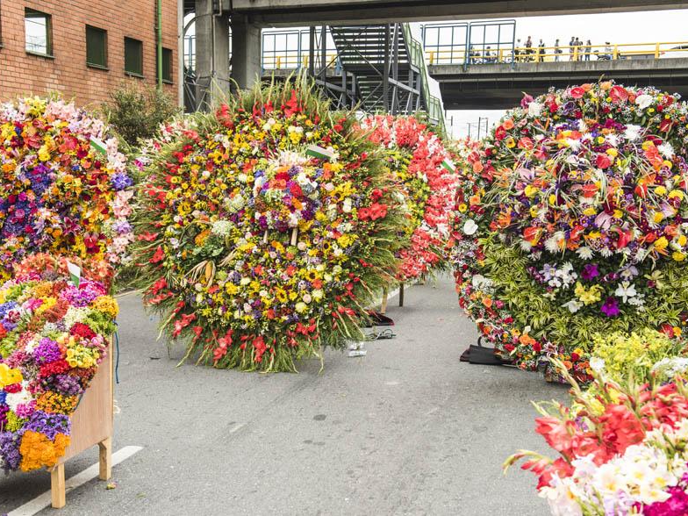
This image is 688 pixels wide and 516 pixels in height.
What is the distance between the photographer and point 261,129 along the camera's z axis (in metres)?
7.25

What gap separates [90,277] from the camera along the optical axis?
491cm

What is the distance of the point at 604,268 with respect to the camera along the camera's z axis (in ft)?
19.4

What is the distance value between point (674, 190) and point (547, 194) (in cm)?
98

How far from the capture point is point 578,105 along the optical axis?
6.17 meters

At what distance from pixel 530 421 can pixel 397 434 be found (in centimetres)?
114

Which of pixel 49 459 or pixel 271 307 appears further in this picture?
pixel 271 307

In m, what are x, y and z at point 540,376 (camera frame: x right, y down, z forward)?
(1.94, 1.17, 7.24)

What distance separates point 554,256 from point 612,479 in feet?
13.6

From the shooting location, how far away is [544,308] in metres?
6.14

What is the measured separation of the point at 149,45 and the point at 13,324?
52.6 feet

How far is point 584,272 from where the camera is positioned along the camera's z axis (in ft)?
19.6

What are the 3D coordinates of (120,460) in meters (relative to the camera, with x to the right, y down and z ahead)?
(-1.51, 1.36, 4.94)

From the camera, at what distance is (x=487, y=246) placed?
6330 millimetres

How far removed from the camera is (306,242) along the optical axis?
22.7ft

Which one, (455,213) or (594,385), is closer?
(594,385)

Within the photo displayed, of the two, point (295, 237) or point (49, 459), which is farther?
point (295, 237)

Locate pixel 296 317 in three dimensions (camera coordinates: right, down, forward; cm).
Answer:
(-45, 56, 692)

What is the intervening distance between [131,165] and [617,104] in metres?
5.29

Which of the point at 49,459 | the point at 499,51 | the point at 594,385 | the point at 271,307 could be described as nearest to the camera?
the point at 594,385

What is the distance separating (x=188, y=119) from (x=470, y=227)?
330cm

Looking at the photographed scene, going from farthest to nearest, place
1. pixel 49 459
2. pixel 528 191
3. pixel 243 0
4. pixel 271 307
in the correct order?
pixel 243 0 → pixel 271 307 → pixel 528 191 → pixel 49 459

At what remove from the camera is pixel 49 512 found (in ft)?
13.6
